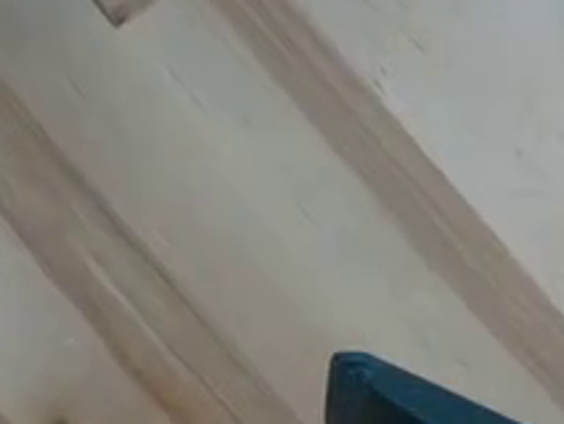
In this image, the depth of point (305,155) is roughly 9.5 in.
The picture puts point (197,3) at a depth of 9.5 in.
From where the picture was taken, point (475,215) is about 9.8 in away.
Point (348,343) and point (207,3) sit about 3.9 in from each other.
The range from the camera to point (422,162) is 9.8 in.
